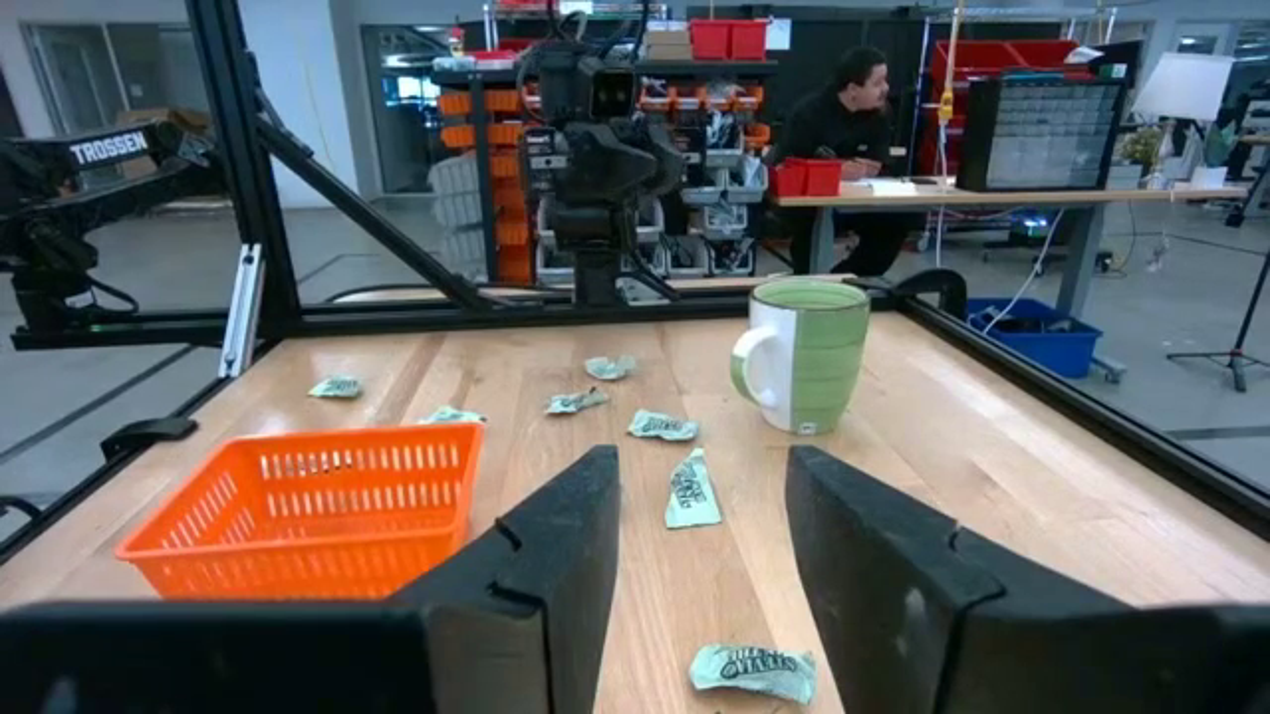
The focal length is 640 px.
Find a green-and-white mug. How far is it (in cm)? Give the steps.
Location: (800, 348)
Edge pixels: (779, 427), (816, 280)
Apparent size = √((816 - 779)² + (427 - 280)²) = 152 px
Actual size ≈ 11.6 cm
Depth = focal length × actual size / apparent size = 640 × 11.6 / 152 = 48.8 cm
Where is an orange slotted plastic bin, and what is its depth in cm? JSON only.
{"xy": [320, 514], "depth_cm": 39.2}
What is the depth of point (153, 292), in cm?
317.6
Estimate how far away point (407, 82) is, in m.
4.83
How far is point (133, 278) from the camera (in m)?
3.42
